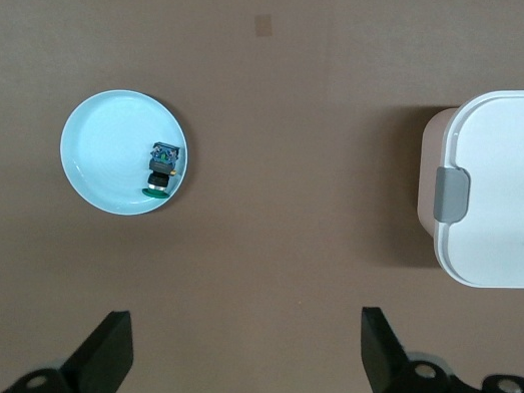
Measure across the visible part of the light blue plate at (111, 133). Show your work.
Actual size ≈ 18.4 cm
Edges: (123, 90), (123, 214)
Size in pixels = 214 − 90 = 124 px
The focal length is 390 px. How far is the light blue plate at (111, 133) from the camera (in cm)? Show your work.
Distance from the camera = focal length × actual size / size in pixels = 390 × 18.4 / 124 = 57.9 cm
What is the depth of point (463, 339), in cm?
64.5
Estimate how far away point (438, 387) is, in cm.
9.7
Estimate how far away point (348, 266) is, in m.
0.621
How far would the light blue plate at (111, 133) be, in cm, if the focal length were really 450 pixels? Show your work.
Distance from the camera = focal length × actual size / size in pixels = 450 × 18.4 / 124 = 66.8 cm
